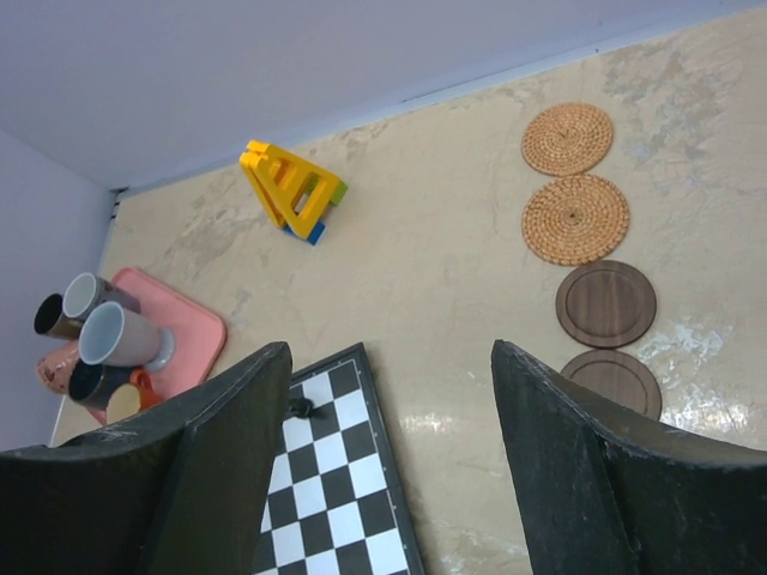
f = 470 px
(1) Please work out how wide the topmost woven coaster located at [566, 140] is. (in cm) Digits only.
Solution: 9.7
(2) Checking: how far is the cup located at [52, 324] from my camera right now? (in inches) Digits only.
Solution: 28.6
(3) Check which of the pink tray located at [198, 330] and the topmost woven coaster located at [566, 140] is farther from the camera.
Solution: pink tray
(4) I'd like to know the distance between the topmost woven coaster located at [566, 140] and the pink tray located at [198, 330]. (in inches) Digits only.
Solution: 21.7
